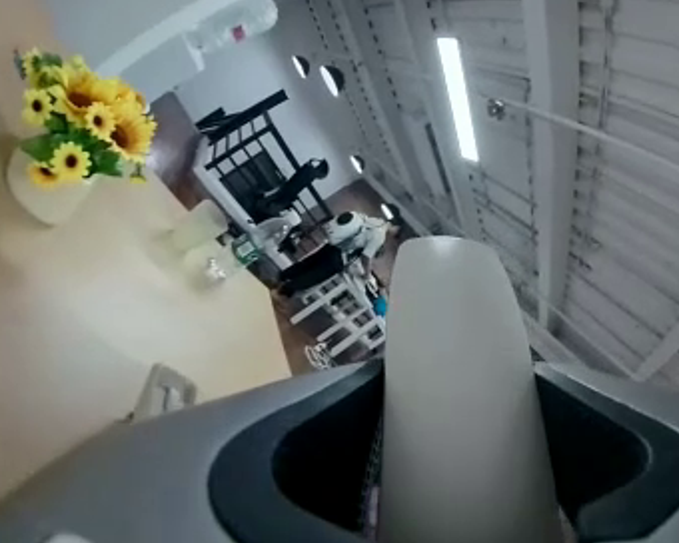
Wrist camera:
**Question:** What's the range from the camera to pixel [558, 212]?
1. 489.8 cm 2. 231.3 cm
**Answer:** 2

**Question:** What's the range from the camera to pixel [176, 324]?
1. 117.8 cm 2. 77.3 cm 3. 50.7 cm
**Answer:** 3

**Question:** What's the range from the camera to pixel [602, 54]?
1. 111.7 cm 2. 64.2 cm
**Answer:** 1

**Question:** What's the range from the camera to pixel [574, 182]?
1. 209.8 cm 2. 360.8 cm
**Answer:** 1

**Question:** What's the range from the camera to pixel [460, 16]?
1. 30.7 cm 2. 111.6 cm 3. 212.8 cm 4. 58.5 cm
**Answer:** 3

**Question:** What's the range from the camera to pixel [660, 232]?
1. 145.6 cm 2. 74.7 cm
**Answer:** 1

